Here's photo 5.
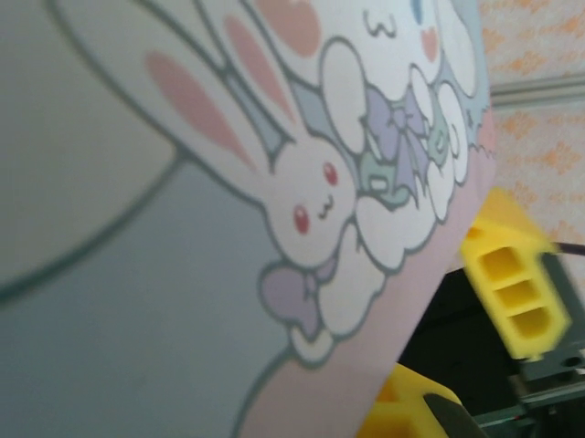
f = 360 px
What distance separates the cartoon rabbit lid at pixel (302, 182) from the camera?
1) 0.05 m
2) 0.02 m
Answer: 1
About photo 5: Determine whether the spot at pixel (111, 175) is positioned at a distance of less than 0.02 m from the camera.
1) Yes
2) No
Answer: 2
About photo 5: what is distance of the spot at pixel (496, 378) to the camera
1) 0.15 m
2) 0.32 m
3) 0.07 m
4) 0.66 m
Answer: 1
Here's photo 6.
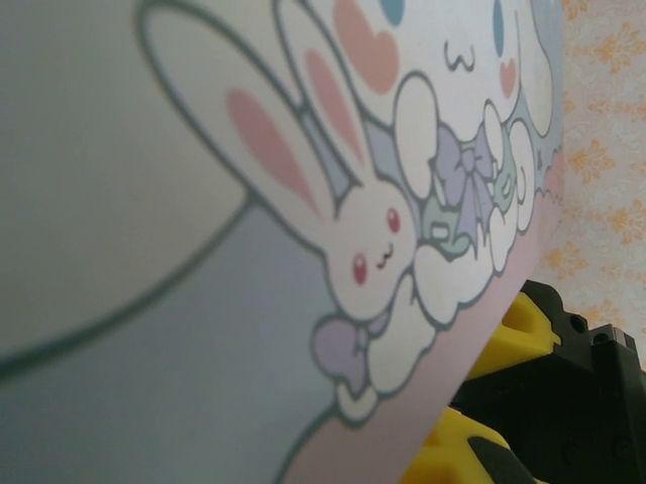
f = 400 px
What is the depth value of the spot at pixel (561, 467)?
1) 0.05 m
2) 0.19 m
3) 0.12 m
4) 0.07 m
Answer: 3
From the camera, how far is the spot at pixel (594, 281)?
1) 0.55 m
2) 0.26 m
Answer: 1
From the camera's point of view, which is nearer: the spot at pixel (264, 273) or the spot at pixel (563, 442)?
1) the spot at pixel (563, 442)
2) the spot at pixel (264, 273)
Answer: 2
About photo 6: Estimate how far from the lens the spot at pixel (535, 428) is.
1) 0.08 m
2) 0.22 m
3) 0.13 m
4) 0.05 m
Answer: 3
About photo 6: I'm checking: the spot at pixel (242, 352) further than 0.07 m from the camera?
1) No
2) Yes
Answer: 1
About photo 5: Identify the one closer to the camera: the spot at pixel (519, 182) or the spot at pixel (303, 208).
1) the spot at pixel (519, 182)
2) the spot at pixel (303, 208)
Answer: 2
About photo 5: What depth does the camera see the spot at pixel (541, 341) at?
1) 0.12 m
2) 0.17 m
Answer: 1
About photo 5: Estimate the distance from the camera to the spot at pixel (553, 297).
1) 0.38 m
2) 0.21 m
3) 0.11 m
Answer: 3
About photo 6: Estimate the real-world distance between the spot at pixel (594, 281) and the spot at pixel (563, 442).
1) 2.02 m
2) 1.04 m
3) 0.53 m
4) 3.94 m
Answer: 3
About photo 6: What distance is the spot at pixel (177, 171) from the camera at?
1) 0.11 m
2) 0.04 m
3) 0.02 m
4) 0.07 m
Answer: 2
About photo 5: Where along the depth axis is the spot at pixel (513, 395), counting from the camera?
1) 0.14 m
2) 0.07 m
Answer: 1
